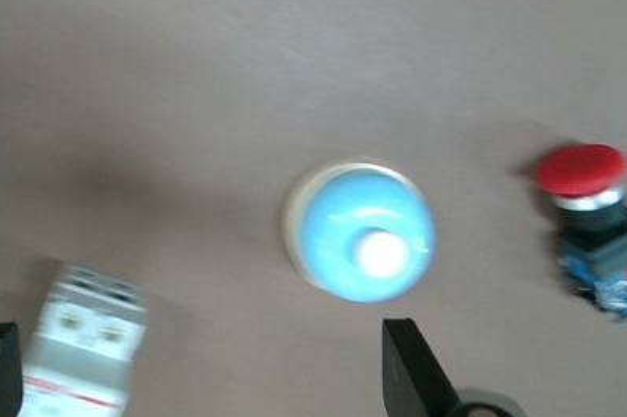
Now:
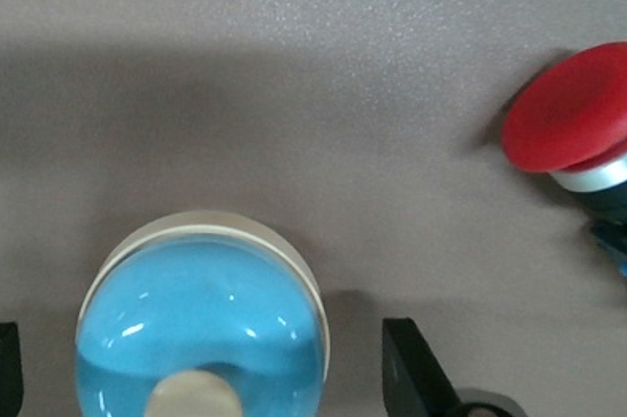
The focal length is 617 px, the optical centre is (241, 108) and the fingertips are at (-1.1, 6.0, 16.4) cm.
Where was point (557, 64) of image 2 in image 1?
[574, 146]
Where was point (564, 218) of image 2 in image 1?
[545, 223]
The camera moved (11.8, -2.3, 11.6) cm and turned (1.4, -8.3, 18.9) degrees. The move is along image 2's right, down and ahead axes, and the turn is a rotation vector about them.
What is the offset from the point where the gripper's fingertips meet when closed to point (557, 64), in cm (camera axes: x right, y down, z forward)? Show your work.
Same point in image 1: (574, 146)
Lens distortion: small
Corrected for the turn = (574, 146) rotated by (-1.4, 8.3, -18.9) degrees = (695, 29)
Parallax in x = 695 - 557 = 138 px
Pixels from centre = 695 - 241 = 454 px
Depth = (focal length * move right - pixels from centre * move ahead) / parallax = (617 * 11.8 - 454 * 11.6) / 138 = (7280.6 - 5266.4) / 138 = 2014.2 / 138 = 14.6 cm
Right of the camera = (x - centre x) * depth / focal length = (557 - 241) * 14.6 / 617 = 7.5 cm
Down from the camera = (y - centre y) * depth / focal length = (64 - 108) * 14.6 / 617 = -1.0 cm
From the fingertips = (right, down, depth) - fingertips = (7.5, -1.0, 14.6) - (-1.1, 6.0, 16.4) = (8.6, -7.0, -1.8) cm
Between the fingers? no
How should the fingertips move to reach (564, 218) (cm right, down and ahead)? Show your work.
Same point in image 1: (545, 223)
Lens distortion: small
Corrected for the turn = (545, 223) rotated by (-1.4, 8.3, -18.9) degrees = (692, 119)
Parallax in x = 692 - 564 = 128 px
Pixels from centre = 692 - 241 = 451 px
Depth = (focal length * move right - pixels from centre * move ahead) / parallax = (617 * 11.8 - 451 * 11.6) / 128 = (7280.6 - 5231.6) / 128 = 2049 / 128 = 16.0 cm
Right of the camera = (x - centre x) * depth / focal length = (564 - 241) * 16.0 / 617 = 8.4 cm
Down from the camera = (y - centre y) * depth / focal length = (218 - 108) * 16.0 / 617 = 2.9 cm
From the fingertips = (right, down, depth) - fingertips = (8.4, 2.9, 16.0) - (-1.1, 6.0, 16.4) = (9.5, -3.1, -0.4) cm
Between the fingers? no
